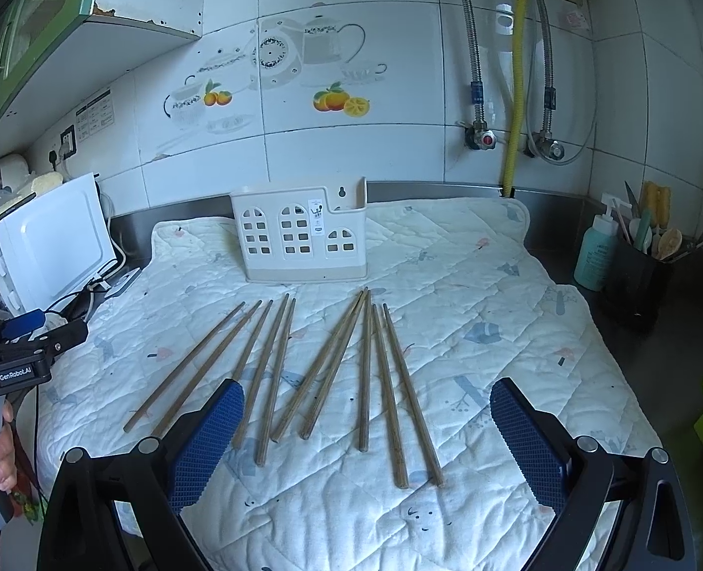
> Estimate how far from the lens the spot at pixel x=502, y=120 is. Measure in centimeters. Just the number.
45.0
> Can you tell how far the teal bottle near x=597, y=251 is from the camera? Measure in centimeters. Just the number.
36.7
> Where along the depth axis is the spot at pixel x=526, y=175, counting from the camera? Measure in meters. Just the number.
0.491
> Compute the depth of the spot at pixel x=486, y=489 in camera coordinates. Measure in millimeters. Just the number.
168
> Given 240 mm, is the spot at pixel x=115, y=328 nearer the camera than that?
No.
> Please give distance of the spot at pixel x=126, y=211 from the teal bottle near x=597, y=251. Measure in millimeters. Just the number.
1013
